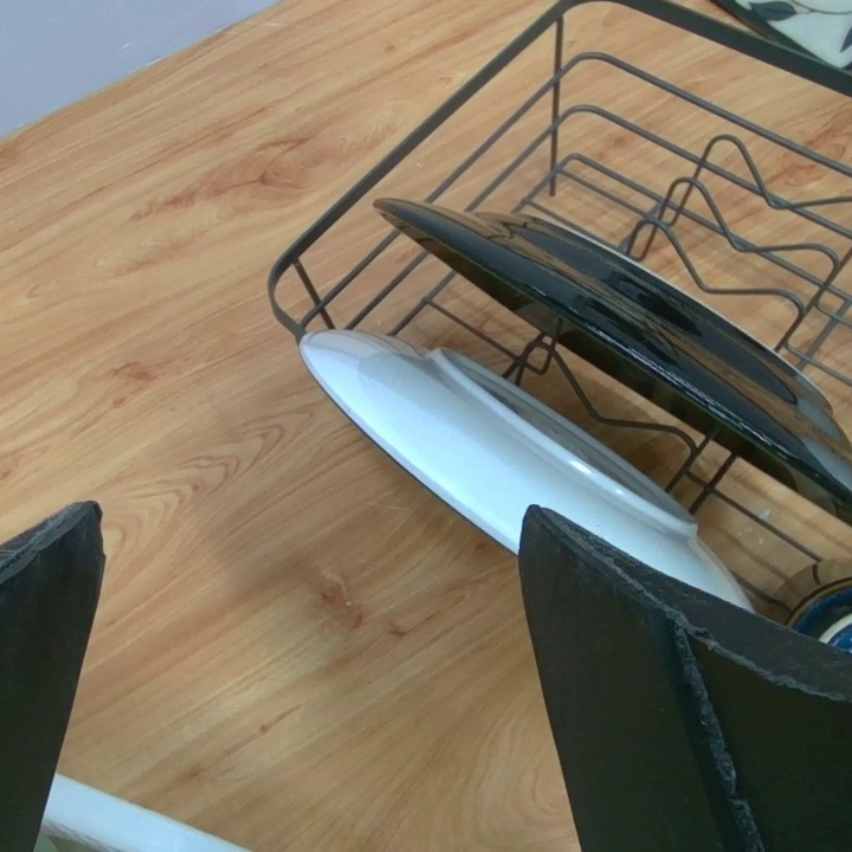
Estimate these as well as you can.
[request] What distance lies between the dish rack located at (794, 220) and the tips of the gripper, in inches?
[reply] Measured at the fingertips, my distance to the dish rack is 16.9 inches.
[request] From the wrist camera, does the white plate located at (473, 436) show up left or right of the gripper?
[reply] Relative to the end effector, the white plate located at (473, 436) falls on the right.
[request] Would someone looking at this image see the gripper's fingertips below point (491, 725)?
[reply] No.
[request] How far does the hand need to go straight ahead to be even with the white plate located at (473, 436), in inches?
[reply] The remaining forward travel before the fingers are even with the white plate located at (473, 436) is 2.5 inches.
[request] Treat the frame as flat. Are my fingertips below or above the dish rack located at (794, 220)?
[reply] In the frame, the fingertips are below the dish rack located at (794, 220).
